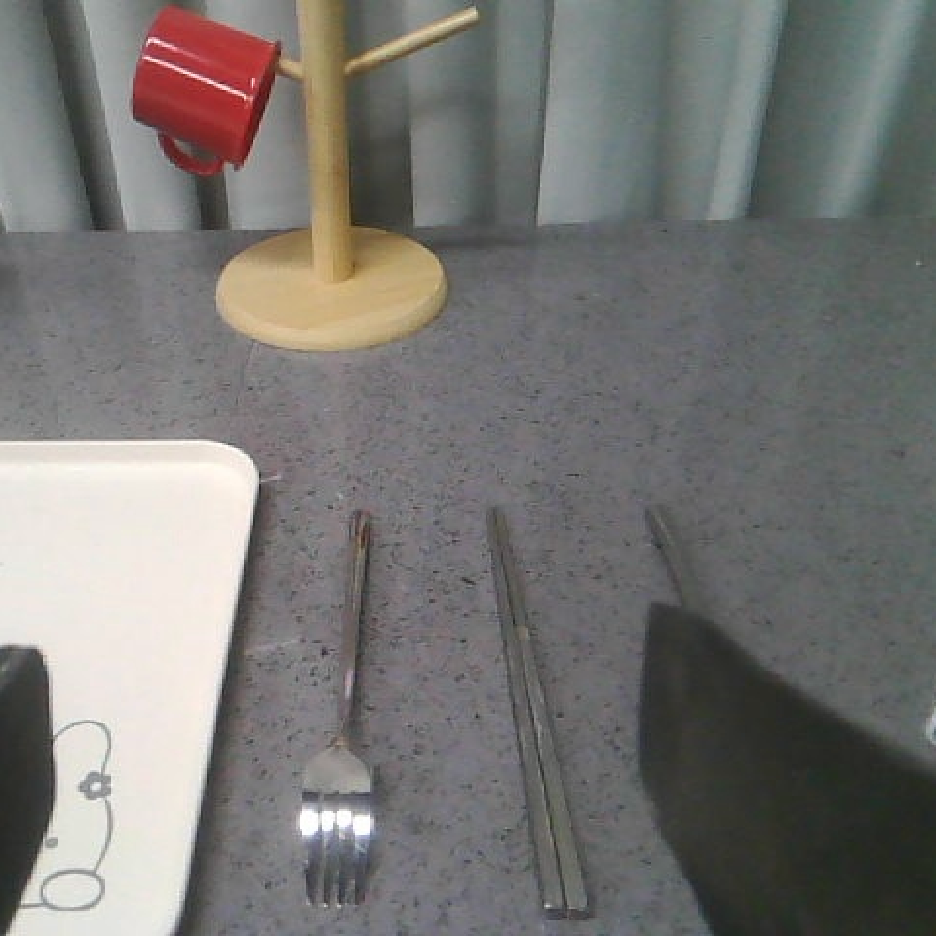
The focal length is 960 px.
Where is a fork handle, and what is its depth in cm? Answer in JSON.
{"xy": [359, 527], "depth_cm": 43.9}
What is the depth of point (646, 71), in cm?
63.1
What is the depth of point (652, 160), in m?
0.671
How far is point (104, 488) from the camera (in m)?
0.469
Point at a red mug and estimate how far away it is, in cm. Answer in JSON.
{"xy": [203, 82], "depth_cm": 51.6}
